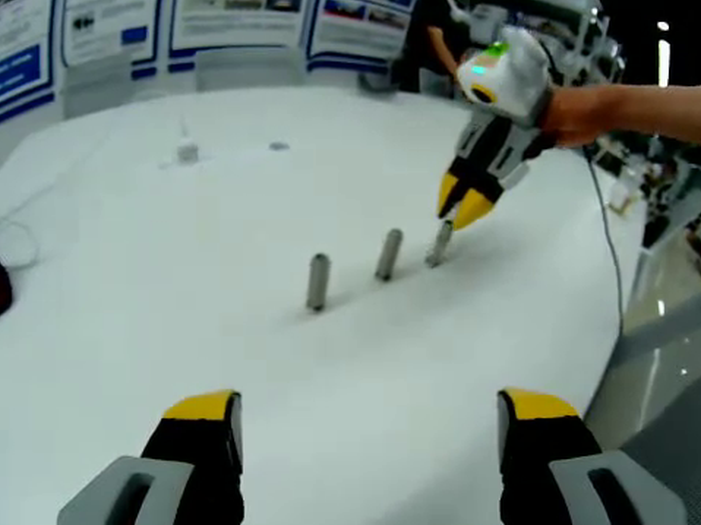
point (351,354) vs point (280,429) closest ... point (280,429)
spatial distance point (574,250) to point (280,429) (cm) ... 52
point (145,252) to point (372,480) depth separation (cm) ... 11
